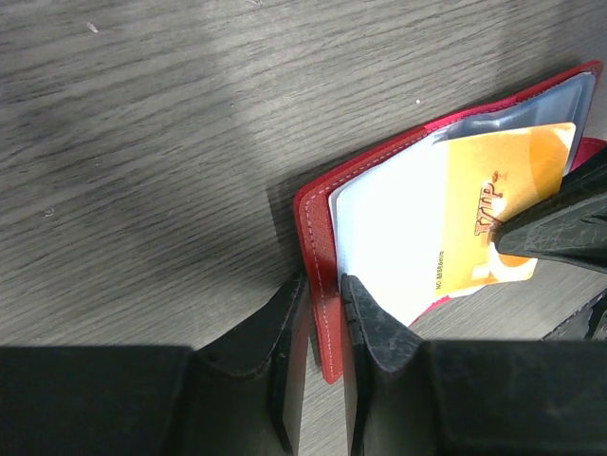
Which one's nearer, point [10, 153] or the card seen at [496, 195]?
point [10, 153]

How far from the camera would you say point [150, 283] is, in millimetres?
roughly 121 mm

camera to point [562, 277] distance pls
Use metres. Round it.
roughly 0.29 m

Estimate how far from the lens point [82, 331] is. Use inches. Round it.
roughly 5 in

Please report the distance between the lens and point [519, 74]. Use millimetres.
roughly 157 mm

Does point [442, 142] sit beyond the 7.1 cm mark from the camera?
yes

